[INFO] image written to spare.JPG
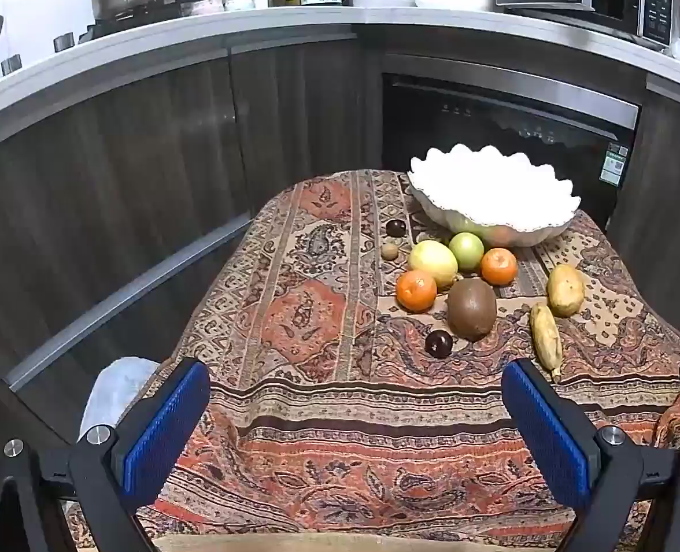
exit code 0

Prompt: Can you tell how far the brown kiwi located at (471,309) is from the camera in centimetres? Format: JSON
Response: {"answer_cm": 34.5}

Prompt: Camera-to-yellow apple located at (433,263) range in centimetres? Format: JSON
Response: {"answer_cm": 40.5}

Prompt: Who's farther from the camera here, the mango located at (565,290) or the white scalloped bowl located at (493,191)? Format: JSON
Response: {"answer": "white scalloped bowl"}

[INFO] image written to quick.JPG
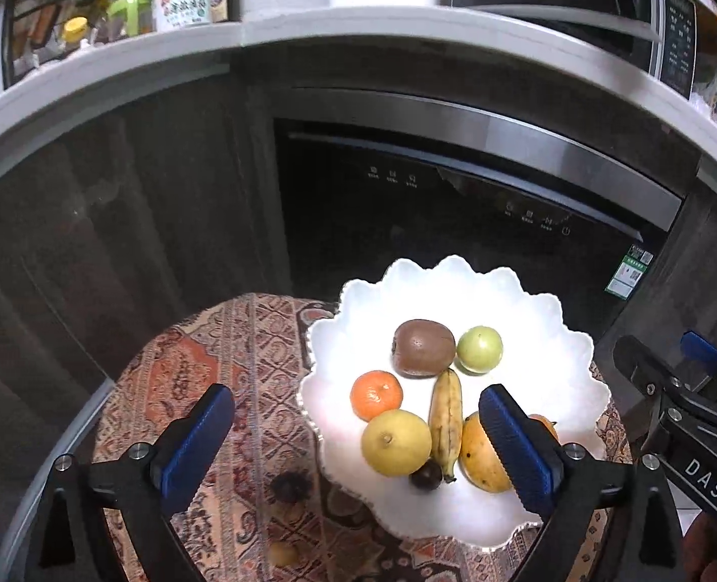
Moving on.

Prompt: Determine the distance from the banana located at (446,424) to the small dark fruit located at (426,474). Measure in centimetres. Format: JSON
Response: {"answer_cm": 4.7}

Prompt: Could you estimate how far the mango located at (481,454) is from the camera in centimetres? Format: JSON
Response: {"answer_cm": 21.1}

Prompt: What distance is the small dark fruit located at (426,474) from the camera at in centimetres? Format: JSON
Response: {"answer_cm": 21.0}

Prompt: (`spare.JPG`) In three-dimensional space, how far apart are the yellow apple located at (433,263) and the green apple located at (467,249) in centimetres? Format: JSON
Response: {"answer_cm": 6.2}

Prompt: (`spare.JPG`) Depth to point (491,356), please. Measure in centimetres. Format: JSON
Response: {"answer_cm": 33.8}

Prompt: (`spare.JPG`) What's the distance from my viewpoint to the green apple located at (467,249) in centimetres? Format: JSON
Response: {"answer_cm": 43.2}

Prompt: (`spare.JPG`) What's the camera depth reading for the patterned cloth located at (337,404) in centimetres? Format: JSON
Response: {"answer_cm": 31.2}

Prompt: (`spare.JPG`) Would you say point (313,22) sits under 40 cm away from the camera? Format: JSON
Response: {"answer": false}

